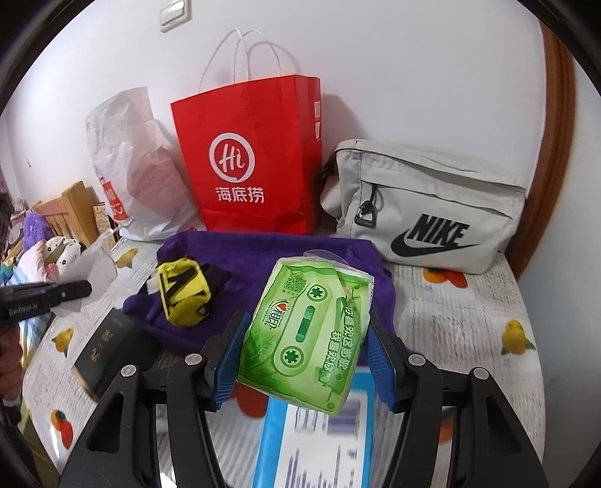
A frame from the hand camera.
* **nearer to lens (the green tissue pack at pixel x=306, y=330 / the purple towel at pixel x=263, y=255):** The green tissue pack.
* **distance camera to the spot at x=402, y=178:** 28 centimeters.
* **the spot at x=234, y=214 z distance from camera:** 40 centimeters.
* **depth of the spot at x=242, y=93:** 25 centimeters.
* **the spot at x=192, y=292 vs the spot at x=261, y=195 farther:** The spot at x=261, y=195.
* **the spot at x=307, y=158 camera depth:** 33 centimeters.
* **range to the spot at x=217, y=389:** 6 centimeters.
